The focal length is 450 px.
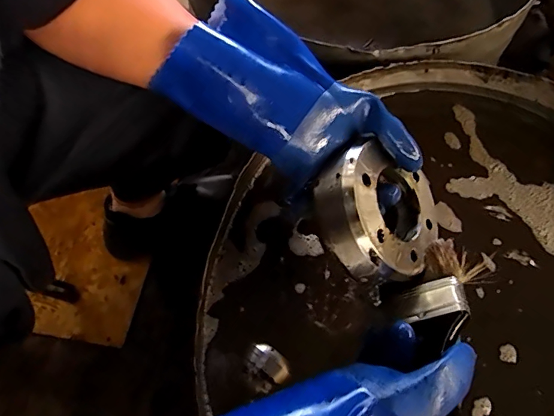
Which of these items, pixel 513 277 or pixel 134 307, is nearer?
pixel 513 277

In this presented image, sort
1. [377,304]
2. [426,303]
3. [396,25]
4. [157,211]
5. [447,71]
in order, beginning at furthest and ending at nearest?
[396,25]
[157,211]
[447,71]
[377,304]
[426,303]

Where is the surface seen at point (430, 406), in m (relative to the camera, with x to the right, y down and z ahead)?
(0.102, 0.131, 0.293)

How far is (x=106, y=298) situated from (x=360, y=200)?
60.6 cm

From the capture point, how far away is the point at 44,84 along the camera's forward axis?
0.39m

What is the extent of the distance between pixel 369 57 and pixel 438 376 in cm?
40.5

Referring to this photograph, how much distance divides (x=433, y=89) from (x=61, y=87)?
17.79 inches

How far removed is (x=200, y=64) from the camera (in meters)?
0.35

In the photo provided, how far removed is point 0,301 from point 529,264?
0.51 m

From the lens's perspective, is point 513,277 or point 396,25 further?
point 396,25

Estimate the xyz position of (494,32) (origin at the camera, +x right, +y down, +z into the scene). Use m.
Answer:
(0.296, -0.238, 0.592)

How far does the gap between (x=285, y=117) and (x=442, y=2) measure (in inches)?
28.31

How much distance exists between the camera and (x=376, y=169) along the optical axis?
0.39 meters

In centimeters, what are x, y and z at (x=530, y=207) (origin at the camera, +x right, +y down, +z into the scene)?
(30.9, 0.0, 53.0)

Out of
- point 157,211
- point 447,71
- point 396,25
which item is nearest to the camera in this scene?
point 447,71

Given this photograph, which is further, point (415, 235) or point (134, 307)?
point (134, 307)

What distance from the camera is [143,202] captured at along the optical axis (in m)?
0.72

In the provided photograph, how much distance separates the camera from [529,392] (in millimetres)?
442

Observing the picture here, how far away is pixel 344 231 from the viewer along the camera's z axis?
35.9 cm

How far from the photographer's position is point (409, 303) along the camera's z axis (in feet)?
1.22

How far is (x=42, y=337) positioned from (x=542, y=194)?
811 millimetres

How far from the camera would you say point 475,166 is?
55.4 centimetres

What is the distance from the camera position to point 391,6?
3.154ft
